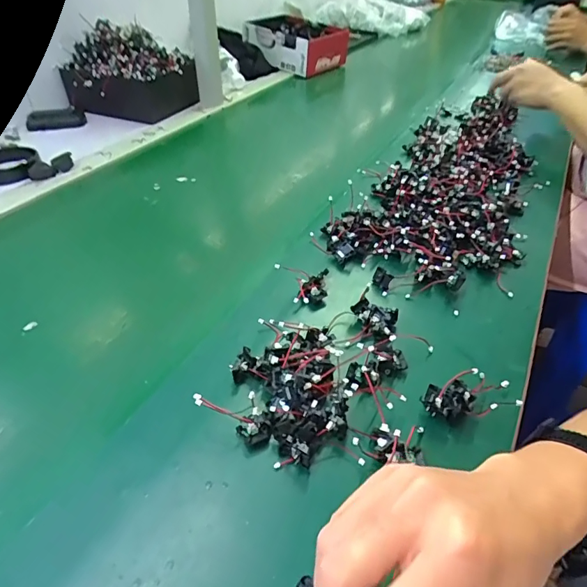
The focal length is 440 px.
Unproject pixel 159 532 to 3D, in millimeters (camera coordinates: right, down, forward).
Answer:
(-95, 170, 316)

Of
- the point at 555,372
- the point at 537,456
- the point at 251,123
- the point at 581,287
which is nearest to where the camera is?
the point at 537,456

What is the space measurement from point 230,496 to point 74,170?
63.4cm

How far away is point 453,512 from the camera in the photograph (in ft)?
0.581

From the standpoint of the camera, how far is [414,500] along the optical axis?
0.606 ft

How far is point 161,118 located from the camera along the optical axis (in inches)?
36.22

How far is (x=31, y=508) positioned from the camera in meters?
0.331

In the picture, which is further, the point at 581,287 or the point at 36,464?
the point at 581,287

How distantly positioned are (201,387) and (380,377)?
0.554ft

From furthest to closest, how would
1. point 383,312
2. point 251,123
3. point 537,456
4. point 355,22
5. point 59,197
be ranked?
point 355,22 > point 251,123 > point 59,197 > point 383,312 > point 537,456

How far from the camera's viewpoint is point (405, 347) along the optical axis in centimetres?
45.0

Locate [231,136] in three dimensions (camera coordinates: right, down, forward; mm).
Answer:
(-152, -381, 1079)

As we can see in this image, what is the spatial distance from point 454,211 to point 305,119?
94.5 centimetres

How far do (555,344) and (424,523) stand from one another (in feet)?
2.952

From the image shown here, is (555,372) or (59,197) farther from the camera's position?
(555,372)

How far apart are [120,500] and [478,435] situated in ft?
0.962

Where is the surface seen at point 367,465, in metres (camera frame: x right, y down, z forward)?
(0.059, 0.137, 0.351)

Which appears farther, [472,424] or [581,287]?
[581,287]

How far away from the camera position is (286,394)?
0.368 metres

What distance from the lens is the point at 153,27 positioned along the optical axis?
3.305 ft

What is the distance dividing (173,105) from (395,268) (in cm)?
66.3

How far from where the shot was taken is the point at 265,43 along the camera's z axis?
1310 mm

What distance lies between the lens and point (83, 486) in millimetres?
341
